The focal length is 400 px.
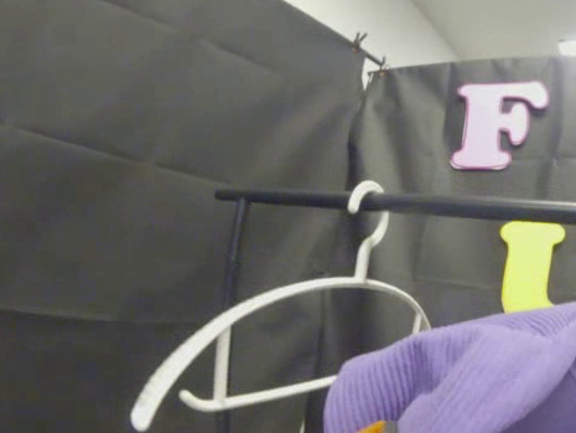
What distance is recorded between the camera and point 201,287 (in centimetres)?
92.0

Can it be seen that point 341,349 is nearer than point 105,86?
No

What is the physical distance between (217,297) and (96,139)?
0.50 m

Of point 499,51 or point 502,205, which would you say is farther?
point 499,51

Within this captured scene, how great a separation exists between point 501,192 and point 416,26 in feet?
6.56

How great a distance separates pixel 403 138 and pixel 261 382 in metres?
0.89

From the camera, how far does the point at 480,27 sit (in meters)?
2.42

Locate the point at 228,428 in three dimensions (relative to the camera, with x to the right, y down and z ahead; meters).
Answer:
(-0.102, 0.325, 0.472)

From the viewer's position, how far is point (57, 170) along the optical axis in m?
0.75

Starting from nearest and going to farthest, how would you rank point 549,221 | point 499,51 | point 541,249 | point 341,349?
point 549,221, point 541,249, point 341,349, point 499,51

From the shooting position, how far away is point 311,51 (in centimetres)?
121.9

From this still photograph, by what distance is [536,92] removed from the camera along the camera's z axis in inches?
36.97

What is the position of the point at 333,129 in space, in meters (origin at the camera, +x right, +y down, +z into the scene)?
(0.139, -0.316, 1.238)

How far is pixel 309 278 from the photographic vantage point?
42.28 inches

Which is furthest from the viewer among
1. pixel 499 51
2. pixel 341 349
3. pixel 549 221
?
pixel 499 51

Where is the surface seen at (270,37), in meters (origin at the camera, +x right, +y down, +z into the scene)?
(-0.085, -0.619, 1.116)

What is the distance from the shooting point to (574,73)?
2.895 feet

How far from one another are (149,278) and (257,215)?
33.3 centimetres

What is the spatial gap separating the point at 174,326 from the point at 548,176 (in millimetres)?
1026

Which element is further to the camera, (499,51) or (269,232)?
(499,51)

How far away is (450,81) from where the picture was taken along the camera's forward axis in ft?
3.79

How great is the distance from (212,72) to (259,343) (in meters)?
0.79

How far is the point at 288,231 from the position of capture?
106.6cm
